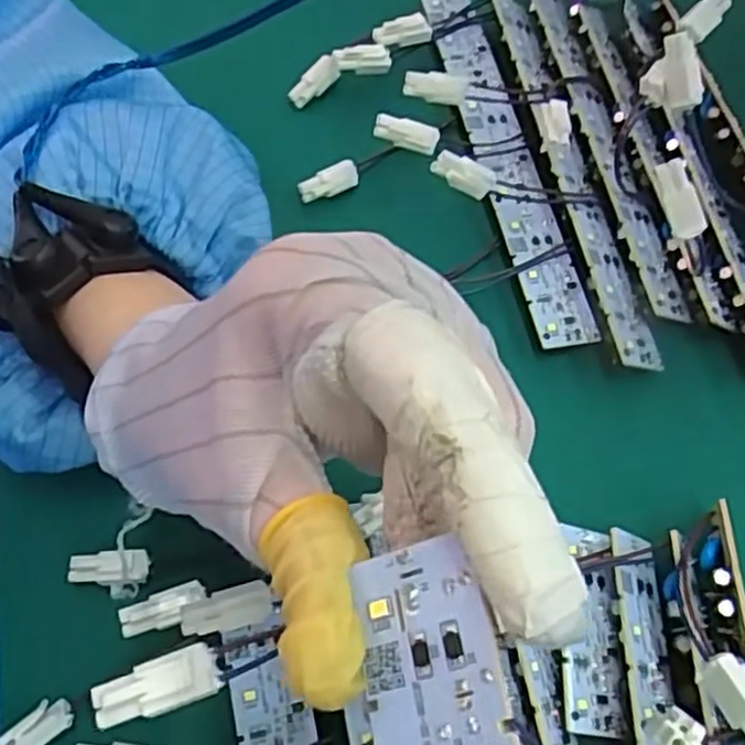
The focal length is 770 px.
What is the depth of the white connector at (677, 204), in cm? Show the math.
Endpoints: (666, 162), (693, 238)
Physical span ~ 2.7 cm
Span in the image = sqrt((693 - 666)**2 + (238 - 162)**2) = 81 px
Depth = focal length * physical span / span in the image = 770 * 2.7 / 81 = 25.7 cm
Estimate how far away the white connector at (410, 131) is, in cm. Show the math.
Endpoints: (374, 123), (438, 143)
Physical span ~ 2.6 cm
Span in the image = sqrt((438 - 374)**2 + (143 - 123)**2) = 67 px
Depth = focal length * physical span / span in the image = 770 * 2.6 / 67 = 29.9 cm
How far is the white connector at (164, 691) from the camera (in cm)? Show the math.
Endpoints: (94, 719), (221, 670)
Physical span ~ 2.9 cm
Span in the image = sqrt((221 - 94)**2 + (719 - 670)**2) = 136 px
Depth = focal length * physical span / span in the image = 770 * 2.9 / 136 = 16.4 cm
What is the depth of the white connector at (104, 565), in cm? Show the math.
Endpoints: (67, 571), (150, 565)
Physical span ~ 2.8 cm
Span in the image = sqrt((150 - 67)**2 + (571 - 565)**2) = 83 px
Depth = focal length * physical span / span in the image = 770 * 2.8 / 83 = 26.0 cm
